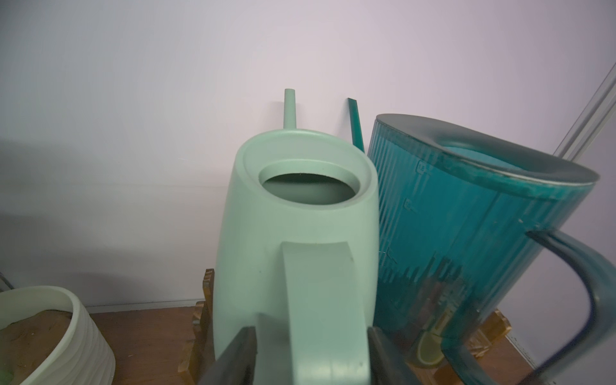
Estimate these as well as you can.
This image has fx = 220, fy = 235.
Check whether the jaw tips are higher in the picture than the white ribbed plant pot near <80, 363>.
Yes.
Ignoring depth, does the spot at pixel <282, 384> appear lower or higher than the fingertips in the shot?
Lower.
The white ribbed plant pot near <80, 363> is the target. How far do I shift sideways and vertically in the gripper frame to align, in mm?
Left 322 mm, then down 231 mm.
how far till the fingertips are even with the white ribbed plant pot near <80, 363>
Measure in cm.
~11.5 cm.
